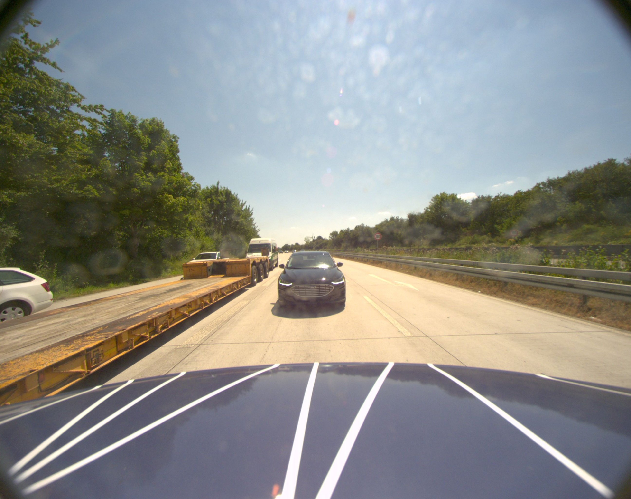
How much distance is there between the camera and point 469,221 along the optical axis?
118 feet

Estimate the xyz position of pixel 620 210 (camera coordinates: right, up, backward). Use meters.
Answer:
(24.60, 3.37, -17.92)

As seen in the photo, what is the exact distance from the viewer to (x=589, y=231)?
57.4ft

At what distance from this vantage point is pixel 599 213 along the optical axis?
17490 mm

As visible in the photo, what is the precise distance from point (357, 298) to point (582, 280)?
520cm

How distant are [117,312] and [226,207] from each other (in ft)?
110

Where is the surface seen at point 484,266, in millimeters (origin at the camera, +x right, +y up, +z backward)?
(6004, -511, -7935)

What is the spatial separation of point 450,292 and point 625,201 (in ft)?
75.7

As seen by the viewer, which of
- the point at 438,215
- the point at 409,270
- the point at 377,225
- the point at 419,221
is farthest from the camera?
the point at 377,225

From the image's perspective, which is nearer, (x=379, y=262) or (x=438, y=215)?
(x=379, y=262)

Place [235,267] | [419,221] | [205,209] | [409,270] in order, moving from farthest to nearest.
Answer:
[419,221] → [205,209] → [409,270] → [235,267]

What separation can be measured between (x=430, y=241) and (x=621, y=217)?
21661mm

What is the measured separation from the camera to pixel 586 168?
19945mm

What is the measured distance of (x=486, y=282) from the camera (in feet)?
23.8

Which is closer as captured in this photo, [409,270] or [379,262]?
[409,270]

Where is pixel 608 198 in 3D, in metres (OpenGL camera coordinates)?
(26.38, 4.80, -20.05)

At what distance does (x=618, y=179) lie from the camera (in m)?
16.9

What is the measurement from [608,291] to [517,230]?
22460 mm

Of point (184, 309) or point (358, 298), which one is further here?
point (358, 298)

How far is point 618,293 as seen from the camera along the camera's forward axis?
4.11m

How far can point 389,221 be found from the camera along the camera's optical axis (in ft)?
196

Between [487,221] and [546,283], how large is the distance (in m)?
29.0

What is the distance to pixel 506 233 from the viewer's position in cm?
2544
